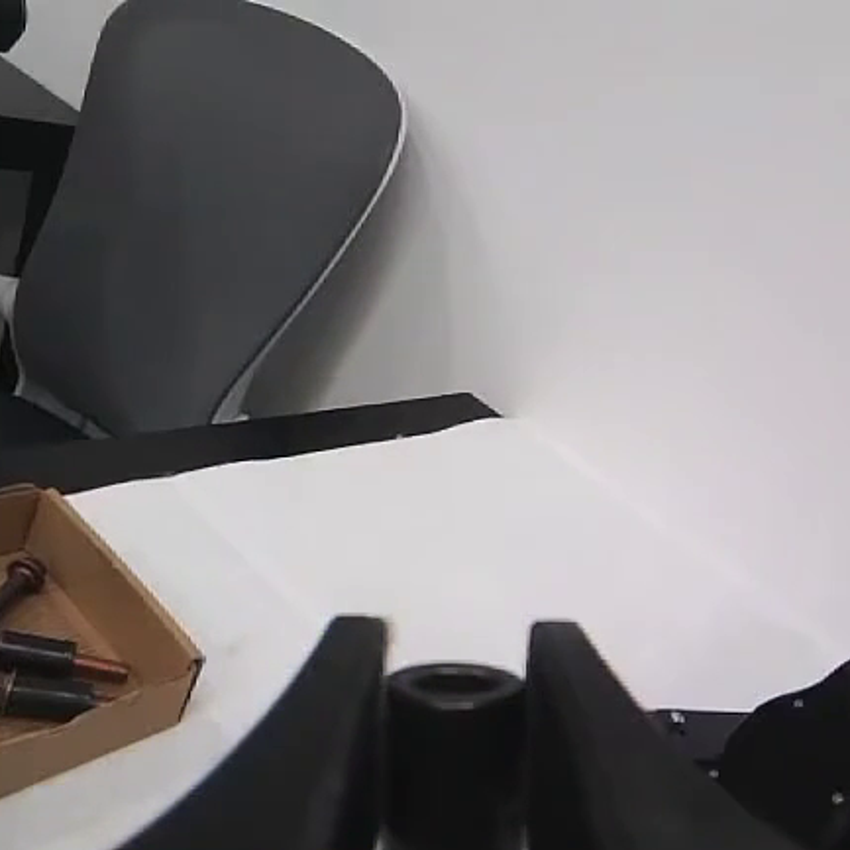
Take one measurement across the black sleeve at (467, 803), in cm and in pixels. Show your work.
Real size ~ 1.5 cm
Edges: (385, 801), (522, 805)
Apparent size = sqrt((522 - 385)**2 + (805 - 801)**2) = 137 px
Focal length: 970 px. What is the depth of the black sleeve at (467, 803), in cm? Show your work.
Distance = focal length * real size / apparent size = 970 * 1.5 / 137 = 10.6 cm
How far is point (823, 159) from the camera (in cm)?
72.6
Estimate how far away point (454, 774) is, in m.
0.10
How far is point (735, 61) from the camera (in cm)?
76.3
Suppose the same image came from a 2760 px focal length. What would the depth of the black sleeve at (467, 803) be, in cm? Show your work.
Distance = focal length * real size / apparent size = 2760 * 1.5 / 137 = 30.2 cm
